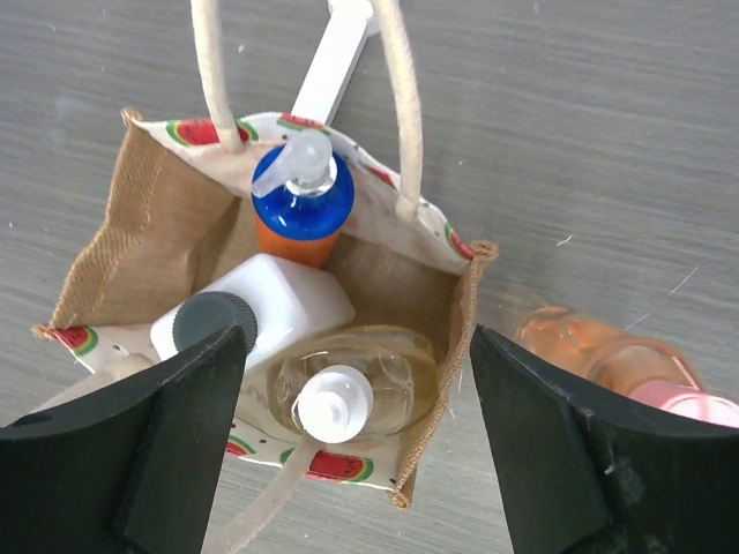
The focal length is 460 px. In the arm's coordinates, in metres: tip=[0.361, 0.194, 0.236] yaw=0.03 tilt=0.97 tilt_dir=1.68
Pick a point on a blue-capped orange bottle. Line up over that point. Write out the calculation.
Blue-capped orange bottle: at (301, 184)
Where the gripper would land: (379, 332)
Error right in the image ≈ -0.033 m
Error up in the image ≈ 0.069 m
Image right, in the arm's axes = (cos(yaw), sin(yaw)) = (cos(0.03), sin(0.03)) = (1.000, 0.030)
Image up, in the arm's axes = (-sin(yaw), cos(yaw)) = (-0.030, 1.000)
Move = error right × image right + error up × image up = -0.033 × (1.000, 0.030) + 0.069 × (-0.030, 1.000) = (-0.035, 0.068) m
Goal = tip + move = (0.361, 0.194) + (-0.035, 0.068) = (0.326, 0.262) m
Distance to move = √((-0.035)² + 0.068²) = 0.076 m
Already lined up (within 0.02 m)? 0.076 ≥ 0.02, so no
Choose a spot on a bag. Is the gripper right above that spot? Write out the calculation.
Bag: at (178, 230)
Where the gripper would land: (379, 332)
Error right in the image ≈ -0.137 m
Error up in the image ≈ 0.067 m
Image right, in the arm's axes = (cos(yaw), sin(yaw)) = (cos(0.03), sin(0.03)) = (1.000, 0.030)
Image up, in the arm's axes = (-sin(yaw), cos(yaw)) = (-0.030, 1.000)
Move = error right × image right + error up × image up = -0.137 × (1.000, 0.030) + 0.067 × (-0.030, 1.000) = (-0.139, 0.063) m
Goal = tip + move = (0.361, 0.194) + (-0.139, 0.063) = (0.222, 0.257) m
Distance to move = √((-0.139)² + 0.063²) = 0.153 m
Lined up (within 0.02 m)? 0.153 ≥ 0.02, so no
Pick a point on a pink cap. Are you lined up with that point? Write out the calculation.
Pink cap: at (665, 395)
Where the gripper would land: (379, 332)
Error right in the image ≈ 0.111 m
Error up in the image ≈ -0.023 m
Image right, in the arm's axes = (cos(yaw), sin(yaw)) = (cos(0.03), sin(0.03)) = (1.000, 0.030)
Image up, in the arm's axes = (-sin(yaw), cos(yaw)) = (-0.030, 1.000)
Move = error right × image right + error up × image up = 0.111 × (1.000, 0.030) + (-0.023) × (-0.030, 1.000) = (0.112, -0.020) m
Goal = tip + move = (0.361, 0.194) + (0.112, -0.020) = (0.473, 0.174) m
Distance to move = √(0.112² + (-0.020)²) = 0.114 m
Lined up (within 0.02 m)? 0.114 ≥ 0.02, so no
